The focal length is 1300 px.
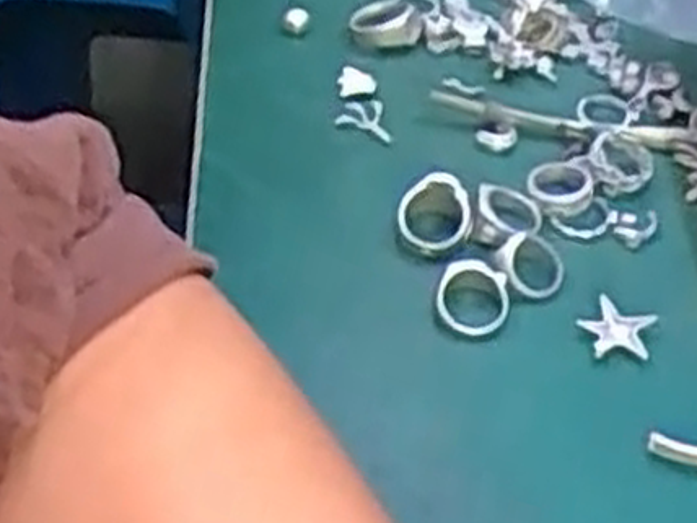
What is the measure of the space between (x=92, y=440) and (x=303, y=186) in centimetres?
18.1

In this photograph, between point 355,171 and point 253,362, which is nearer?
point 253,362

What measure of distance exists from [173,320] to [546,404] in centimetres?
13.1

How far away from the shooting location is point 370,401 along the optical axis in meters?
0.391

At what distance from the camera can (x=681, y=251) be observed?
43.8 centimetres

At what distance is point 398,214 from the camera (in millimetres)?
430

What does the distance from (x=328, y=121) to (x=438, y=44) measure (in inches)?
2.44

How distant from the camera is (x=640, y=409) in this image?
1.259 feet

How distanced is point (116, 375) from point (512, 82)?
0.245 m

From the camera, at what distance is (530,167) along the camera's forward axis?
0.457m

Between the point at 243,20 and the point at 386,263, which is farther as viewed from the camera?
the point at 243,20

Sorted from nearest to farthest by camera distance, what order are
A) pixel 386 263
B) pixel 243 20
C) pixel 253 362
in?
pixel 253 362
pixel 386 263
pixel 243 20

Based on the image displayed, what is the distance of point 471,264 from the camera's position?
0.413m

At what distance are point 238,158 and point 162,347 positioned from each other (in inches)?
6.56

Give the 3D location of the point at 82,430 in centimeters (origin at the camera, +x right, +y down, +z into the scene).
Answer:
(-5.6, 3.6, 28.7)

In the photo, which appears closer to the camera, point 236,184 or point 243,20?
point 236,184

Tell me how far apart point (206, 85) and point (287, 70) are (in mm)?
31

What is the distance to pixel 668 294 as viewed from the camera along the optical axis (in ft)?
1.380

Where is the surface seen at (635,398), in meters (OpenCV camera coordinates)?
(0.087, 0.042, 0.388)

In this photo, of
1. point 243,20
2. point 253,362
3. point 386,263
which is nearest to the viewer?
point 253,362

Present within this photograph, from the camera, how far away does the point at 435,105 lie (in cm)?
47.8

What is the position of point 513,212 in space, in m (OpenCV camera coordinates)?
(0.056, -0.017, 0.437)

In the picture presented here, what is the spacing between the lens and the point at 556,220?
43.9cm
